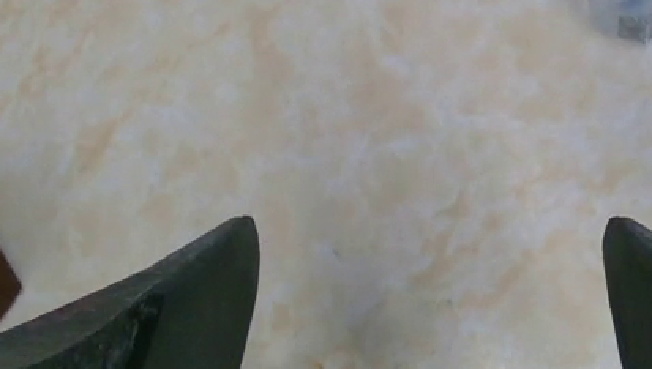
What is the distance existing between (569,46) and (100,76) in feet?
1.20

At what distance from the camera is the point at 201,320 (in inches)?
4.68

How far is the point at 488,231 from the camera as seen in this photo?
1.403 ft

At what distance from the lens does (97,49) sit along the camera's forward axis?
577mm

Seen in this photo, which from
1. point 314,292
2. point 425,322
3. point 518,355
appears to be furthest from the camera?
point 314,292

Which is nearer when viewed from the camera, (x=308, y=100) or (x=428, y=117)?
(x=428, y=117)

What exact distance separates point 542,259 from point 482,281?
4.0cm

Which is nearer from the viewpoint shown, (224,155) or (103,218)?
(224,155)

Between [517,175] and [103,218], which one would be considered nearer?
[517,175]

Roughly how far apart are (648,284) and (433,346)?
0.33 m

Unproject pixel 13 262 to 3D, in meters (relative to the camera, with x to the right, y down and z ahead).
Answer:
(-0.235, 0.058, 0.577)

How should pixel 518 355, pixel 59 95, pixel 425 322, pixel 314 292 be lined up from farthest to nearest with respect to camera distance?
pixel 59 95 > pixel 314 292 > pixel 425 322 > pixel 518 355

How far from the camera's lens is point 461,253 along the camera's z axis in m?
0.43

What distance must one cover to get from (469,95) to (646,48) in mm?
118

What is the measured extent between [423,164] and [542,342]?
0.14m

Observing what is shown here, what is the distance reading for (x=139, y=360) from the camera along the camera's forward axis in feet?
0.32

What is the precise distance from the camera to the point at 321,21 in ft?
1.64

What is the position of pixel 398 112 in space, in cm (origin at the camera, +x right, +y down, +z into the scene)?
(5.1, -4.9, 46.4)

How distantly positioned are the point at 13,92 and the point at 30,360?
57.8 centimetres

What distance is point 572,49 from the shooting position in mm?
421

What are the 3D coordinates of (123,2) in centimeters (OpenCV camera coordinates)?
(-15.9, -14.7, 57.4)

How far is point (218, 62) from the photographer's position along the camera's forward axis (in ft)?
1.74

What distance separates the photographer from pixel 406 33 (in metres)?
0.47
